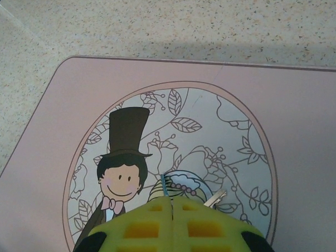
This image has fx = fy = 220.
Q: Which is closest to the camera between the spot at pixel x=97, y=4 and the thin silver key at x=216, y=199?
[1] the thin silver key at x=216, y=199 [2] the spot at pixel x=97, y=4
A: 1
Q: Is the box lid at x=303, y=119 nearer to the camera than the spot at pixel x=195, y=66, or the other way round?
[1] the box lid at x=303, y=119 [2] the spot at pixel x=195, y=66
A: 1
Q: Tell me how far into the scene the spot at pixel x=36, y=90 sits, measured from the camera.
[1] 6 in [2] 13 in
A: 2
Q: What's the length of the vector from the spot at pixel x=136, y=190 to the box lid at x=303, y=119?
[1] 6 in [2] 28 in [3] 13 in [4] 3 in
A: 1
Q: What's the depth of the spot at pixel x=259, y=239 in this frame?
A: 2 in
